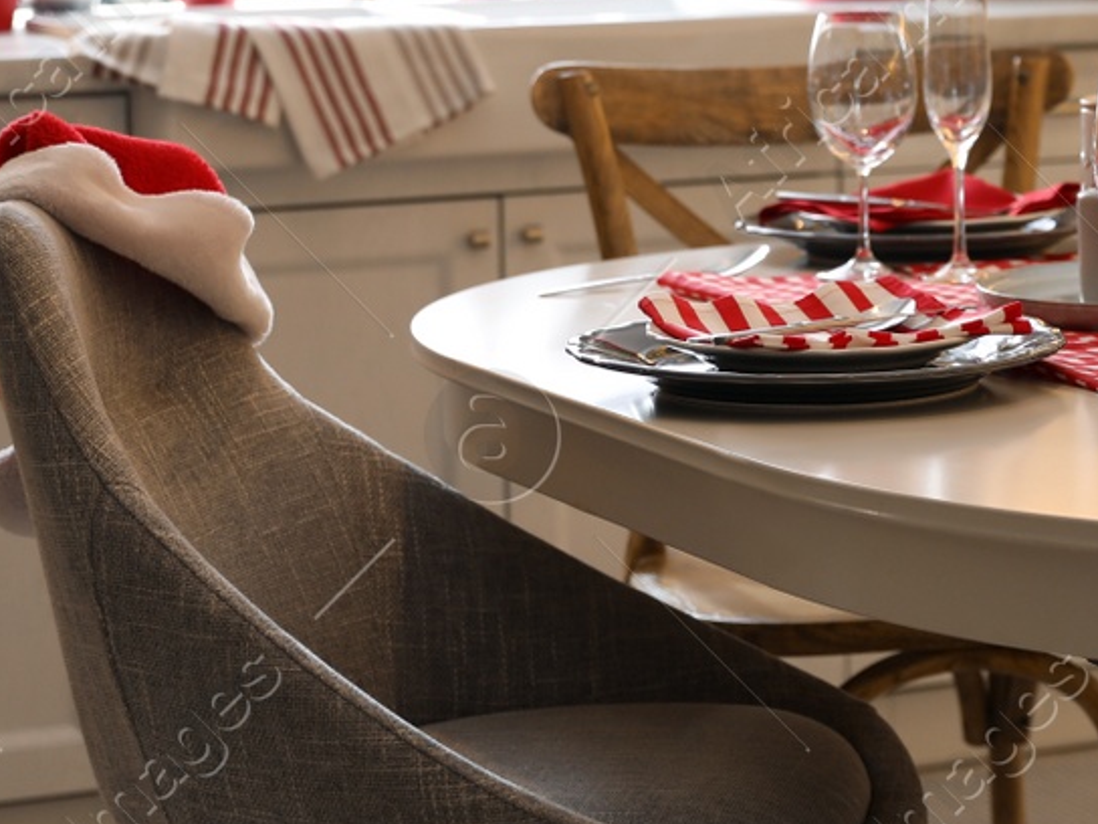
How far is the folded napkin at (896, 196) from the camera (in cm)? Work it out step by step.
Edges: (768, 200), (1079, 188)
Physical size ≈ 24.4 cm
Size in pixels = √((1079 - 768)² + (200 - 188)²) = 311 px
Focal length ≈ 2850 px
Distance = focal length · physical size / size in pixels = 2850 · 24.4 / 311 = 223.6 cm
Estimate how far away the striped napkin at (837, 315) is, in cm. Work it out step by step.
Edges: (642, 315), (1027, 317)
Physical size ≈ 23.5 cm
Size in pixels = √((1027 - 642)² + (317 - 315)²) = 385 px
Distance = focal length · physical size / size in pixels = 2850 · 23.5 / 385 = 174.0 cm
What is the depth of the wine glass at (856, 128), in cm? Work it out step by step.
Edges: (861, 10), (861, 280)
Physical size ≈ 18.3 cm
Size in pixels = 280 - 10 = 270 px
Distance = focal length · physical size / size in pixels = 2850 · 18.3 / 270 = 193.2 cm
